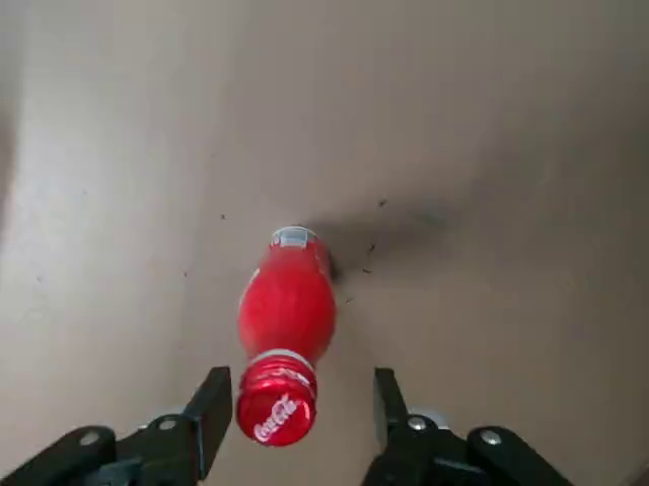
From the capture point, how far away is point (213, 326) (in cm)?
32.3

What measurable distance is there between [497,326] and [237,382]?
0.23 m

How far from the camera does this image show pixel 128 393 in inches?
13.25

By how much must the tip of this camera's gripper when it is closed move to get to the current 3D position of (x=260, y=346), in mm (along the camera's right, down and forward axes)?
(-18, -14, 2)

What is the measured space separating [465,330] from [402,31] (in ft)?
0.79

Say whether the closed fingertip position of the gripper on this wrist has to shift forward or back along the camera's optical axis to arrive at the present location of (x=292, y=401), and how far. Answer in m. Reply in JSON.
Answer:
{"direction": "back", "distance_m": 0.025}

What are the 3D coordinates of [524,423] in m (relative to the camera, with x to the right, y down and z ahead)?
(0.183, 0.165, 0.359)

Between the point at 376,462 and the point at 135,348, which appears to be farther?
the point at 135,348

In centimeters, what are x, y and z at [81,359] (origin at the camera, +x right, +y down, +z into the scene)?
(-20.5, 9.7, 32.7)

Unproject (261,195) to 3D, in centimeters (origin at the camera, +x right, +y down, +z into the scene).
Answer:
(-4.9, -3.7, 29.7)

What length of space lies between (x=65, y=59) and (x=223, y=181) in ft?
0.44

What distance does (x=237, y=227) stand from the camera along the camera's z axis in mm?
303

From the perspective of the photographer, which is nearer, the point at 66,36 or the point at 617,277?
the point at 66,36

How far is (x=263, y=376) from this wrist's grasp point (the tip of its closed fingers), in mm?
26

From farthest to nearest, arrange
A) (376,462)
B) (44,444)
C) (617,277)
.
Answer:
(44,444), (617,277), (376,462)

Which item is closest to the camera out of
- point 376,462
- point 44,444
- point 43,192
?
point 376,462

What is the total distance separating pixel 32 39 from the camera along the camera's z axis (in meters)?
0.27

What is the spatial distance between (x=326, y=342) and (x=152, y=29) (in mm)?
242

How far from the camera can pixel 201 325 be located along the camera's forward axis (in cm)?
32.3

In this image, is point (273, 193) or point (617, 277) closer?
point (273, 193)

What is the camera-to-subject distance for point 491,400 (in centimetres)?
35.1

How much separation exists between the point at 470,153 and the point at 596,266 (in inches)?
5.79

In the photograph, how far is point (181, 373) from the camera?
333 mm

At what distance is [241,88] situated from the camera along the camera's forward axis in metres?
0.28

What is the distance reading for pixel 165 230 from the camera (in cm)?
30.1

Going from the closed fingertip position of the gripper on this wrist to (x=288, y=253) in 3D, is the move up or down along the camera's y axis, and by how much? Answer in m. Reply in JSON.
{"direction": "up", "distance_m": 0.049}
